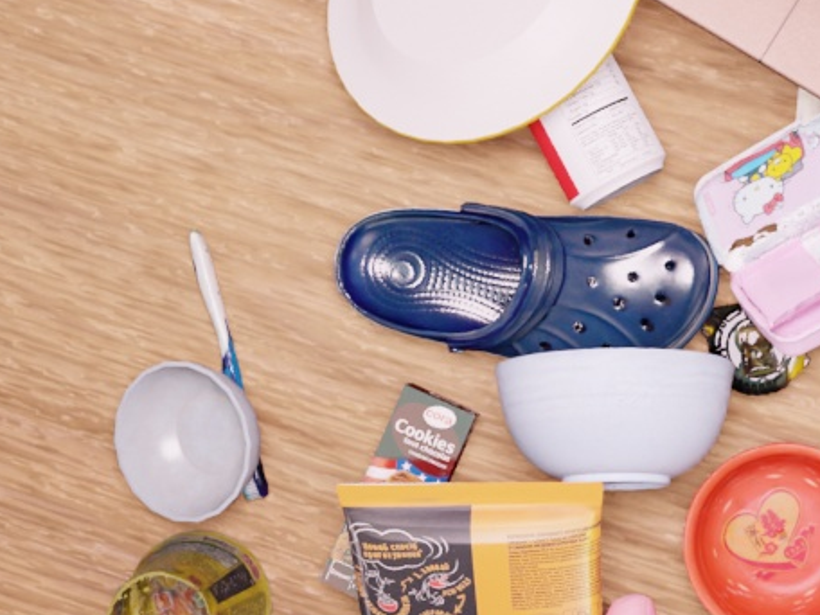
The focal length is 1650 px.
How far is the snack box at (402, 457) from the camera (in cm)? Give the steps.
Edge pixels: (441, 397), (352, 596)
Real size ~ 14.5 cm
Size in the image = sqrt((441 - 352)**2 + (596 - 397)**2) = 218 px
Depth = focal length * real size / size in the image = 1650 * 14.5 / 218 = 109.7 cm
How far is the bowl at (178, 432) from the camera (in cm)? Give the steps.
Edge pixels: (186, 362), (186, 523)
Real size ~ 10.7 cm
Size in the image = 523 - 362 = 161 px
Depth = focal length * real size / size in the image = 1650 * 10.7 / 161 = 109.7 cm
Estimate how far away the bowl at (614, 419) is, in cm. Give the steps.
Edge pixels: (498, 392), (731, 392)
Real size ~ 14.4 cm
Size in the image = 731 - 498 = 233 px
Depth = focal length * real size / size in the image = 1650 * 14.4 / 233 = 102.0 cm
